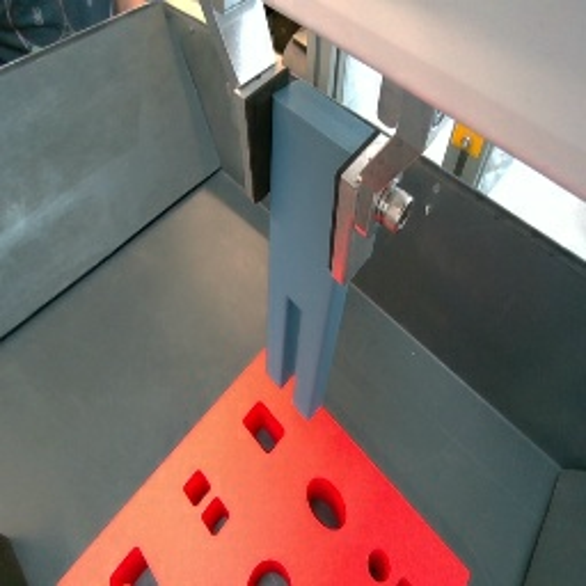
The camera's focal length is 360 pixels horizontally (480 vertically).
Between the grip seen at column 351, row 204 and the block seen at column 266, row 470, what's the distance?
0.246 m
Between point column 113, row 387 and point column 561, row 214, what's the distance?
0.588 m
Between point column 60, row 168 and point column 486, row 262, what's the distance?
0.511 m
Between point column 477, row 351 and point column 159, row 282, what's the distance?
0.388 m
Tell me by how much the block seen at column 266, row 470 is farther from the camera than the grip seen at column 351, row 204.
0.201 m
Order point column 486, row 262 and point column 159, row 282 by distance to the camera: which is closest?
point column 486, row 262
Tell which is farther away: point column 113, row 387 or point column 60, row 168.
point column 60, row 168
